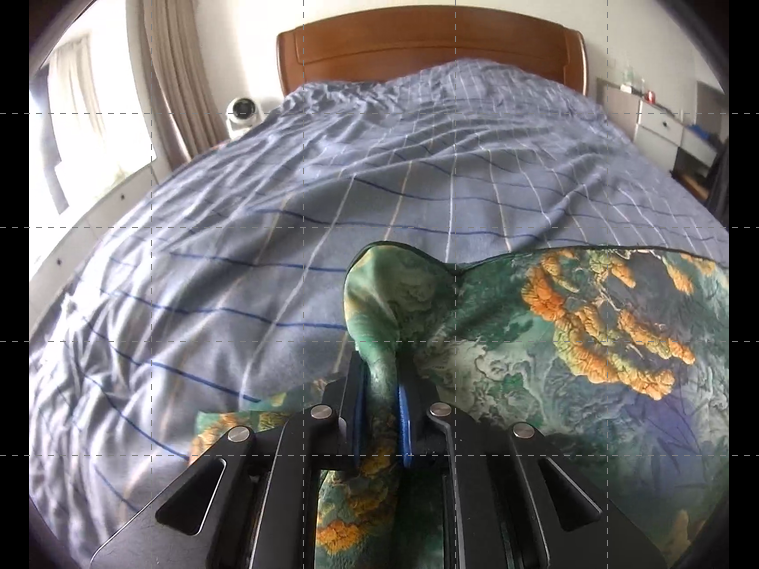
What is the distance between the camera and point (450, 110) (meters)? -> about 0.709 m
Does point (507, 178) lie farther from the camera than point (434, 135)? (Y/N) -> N
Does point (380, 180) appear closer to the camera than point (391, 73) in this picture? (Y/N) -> Y
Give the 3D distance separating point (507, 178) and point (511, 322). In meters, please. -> about 0.233 m
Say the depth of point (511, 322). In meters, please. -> about 0.114 m
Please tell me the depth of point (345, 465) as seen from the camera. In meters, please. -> about 0.063 m
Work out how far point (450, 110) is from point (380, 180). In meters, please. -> about 0.698 m
